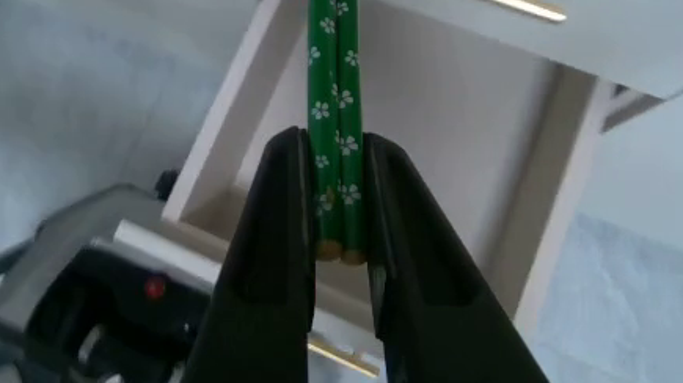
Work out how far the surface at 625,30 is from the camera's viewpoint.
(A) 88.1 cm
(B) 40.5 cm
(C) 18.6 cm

B

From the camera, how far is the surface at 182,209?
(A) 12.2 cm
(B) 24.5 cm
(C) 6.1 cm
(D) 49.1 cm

D

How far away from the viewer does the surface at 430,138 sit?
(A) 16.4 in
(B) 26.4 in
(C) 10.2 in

B

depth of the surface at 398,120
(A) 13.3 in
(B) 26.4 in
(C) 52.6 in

B

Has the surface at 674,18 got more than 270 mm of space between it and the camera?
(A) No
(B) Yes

B

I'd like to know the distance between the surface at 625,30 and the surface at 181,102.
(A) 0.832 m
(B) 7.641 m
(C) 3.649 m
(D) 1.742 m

A

